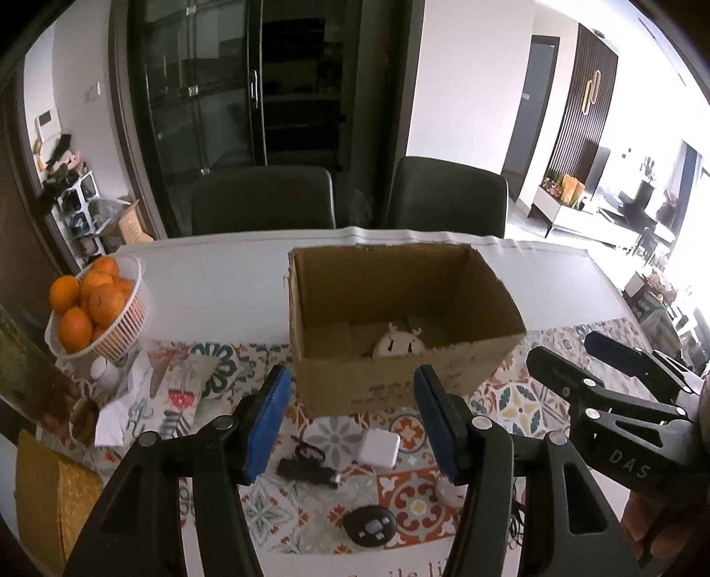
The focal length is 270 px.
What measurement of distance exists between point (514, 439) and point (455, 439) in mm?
20

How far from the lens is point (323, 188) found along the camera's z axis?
1.910 feet

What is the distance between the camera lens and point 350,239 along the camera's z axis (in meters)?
0.571

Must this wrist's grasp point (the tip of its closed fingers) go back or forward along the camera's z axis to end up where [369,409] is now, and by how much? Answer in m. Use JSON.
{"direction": "forward", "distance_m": 0.185}

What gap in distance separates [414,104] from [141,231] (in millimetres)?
1716

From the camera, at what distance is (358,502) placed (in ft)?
0.826

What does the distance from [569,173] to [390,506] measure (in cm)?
316.5

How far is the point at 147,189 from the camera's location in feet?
3.951

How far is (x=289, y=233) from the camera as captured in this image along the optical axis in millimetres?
580

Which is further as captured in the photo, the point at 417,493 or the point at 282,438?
the point at 282,438

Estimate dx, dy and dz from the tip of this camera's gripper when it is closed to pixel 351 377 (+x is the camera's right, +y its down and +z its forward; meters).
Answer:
(0.000, 0.031, 0.104)

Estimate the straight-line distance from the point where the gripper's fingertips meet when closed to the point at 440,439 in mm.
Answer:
62

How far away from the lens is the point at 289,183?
0.574 meters

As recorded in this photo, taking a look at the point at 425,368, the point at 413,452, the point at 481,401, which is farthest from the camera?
the point at 481,401

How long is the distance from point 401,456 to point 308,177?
0.571 meters

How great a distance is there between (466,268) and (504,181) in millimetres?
581

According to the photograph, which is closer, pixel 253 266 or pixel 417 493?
pixel 417 493

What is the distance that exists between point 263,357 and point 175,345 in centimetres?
15.7

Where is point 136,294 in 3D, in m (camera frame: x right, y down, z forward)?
(-0.360, -0.013, 0.350)

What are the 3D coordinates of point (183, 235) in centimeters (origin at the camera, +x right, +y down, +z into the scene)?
(-116.7, -46.2, 158.6)

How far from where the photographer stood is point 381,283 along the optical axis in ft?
1.186

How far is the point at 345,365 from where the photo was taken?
0.215m

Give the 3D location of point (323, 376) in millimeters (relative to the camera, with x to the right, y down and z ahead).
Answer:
(-24, 63, 225)

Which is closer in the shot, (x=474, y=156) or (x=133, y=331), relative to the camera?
(x=133, y=331)

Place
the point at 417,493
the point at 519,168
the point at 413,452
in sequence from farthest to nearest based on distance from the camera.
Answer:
the point at 519,168 → the point at 413,452 → the point at 417,493

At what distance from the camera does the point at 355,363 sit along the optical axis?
8.51 inches

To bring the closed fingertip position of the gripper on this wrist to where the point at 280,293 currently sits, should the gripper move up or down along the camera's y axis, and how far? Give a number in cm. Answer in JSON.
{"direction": "up", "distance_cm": 5.0}
